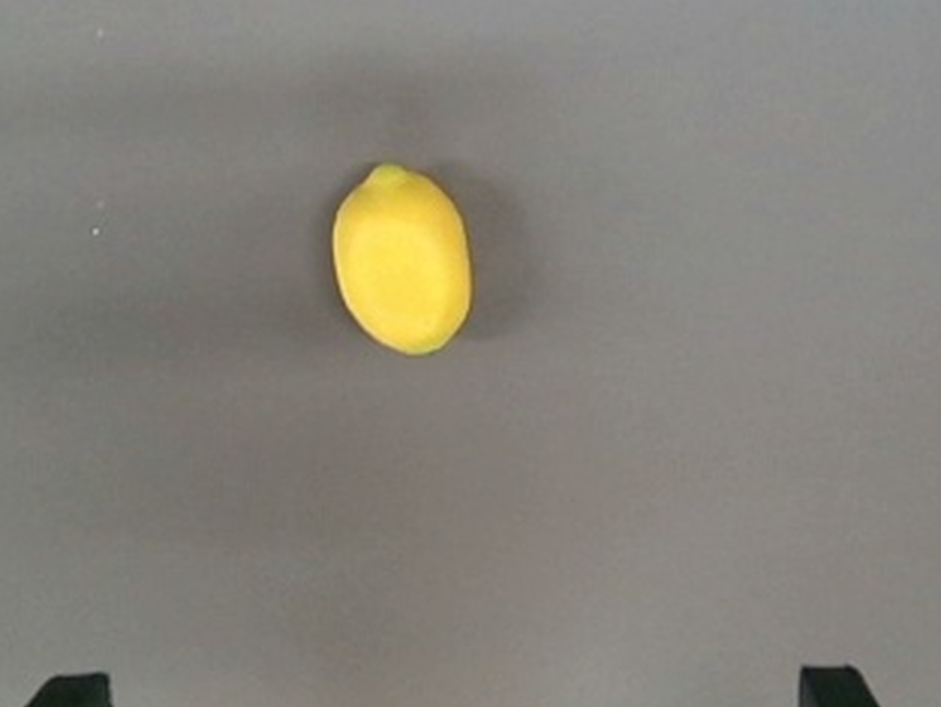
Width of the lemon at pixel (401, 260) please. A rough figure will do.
It measures about 6 cm.
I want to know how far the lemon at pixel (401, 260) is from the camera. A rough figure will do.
Somewhere near 52 cm.
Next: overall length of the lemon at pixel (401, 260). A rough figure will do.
About 9 cm.
